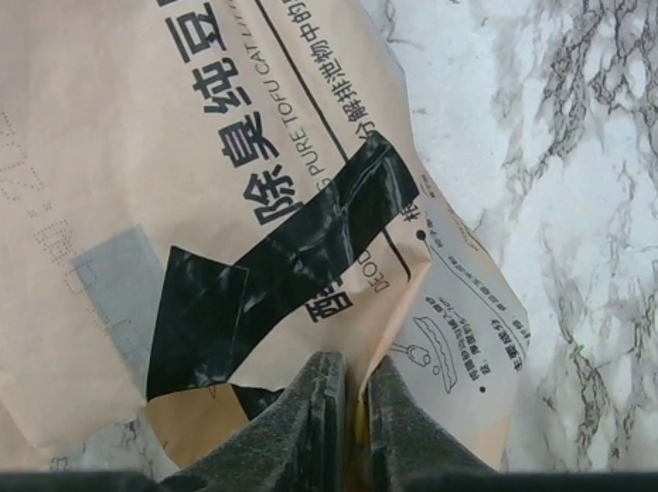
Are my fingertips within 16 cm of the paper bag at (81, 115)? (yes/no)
yes

